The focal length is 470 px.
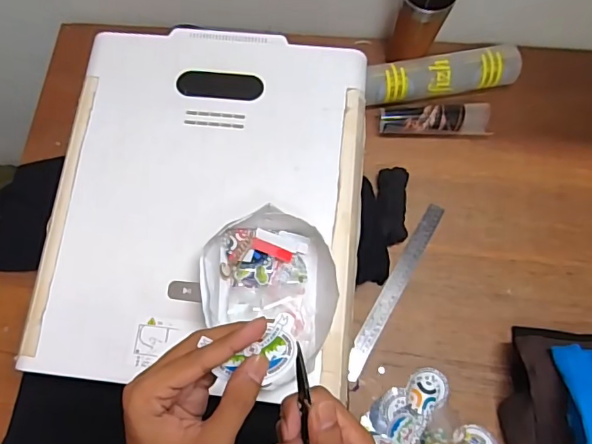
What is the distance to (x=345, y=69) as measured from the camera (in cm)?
70.7

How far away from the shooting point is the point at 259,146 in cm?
65.7

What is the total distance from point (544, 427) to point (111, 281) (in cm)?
60.0

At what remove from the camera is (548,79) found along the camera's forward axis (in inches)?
36.51

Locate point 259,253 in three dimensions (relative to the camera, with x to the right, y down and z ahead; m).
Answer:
(-0.047, 0.040, 0.579)

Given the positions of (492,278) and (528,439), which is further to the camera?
(492,278)

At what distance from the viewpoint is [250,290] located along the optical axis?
1.847 feet

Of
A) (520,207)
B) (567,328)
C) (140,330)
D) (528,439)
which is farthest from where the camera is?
(520,207)

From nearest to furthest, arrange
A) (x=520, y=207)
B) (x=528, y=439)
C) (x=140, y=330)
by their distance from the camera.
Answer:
(x=140, y=330) < (x=528, y=439) < (x=520, y=207)

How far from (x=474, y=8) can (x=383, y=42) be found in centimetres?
15.2

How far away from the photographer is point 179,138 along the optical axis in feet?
2.141

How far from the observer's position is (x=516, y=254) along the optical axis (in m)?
0.827

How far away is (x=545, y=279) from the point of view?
80.8cm

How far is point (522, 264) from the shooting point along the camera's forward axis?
32.21 inches

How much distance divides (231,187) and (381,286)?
0.973ft

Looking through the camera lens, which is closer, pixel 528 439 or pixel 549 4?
pixel 528 439

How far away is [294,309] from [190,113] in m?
0.312

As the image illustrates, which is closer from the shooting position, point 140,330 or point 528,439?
point 140,330

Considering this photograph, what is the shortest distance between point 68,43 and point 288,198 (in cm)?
60.9

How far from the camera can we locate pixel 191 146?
0.650 meters

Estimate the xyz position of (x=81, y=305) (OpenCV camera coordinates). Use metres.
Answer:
(-0.268, 0.104, 0.552)

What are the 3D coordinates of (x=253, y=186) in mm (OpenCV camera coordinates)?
(-60, -45, 636)

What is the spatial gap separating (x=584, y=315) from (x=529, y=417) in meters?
0.205
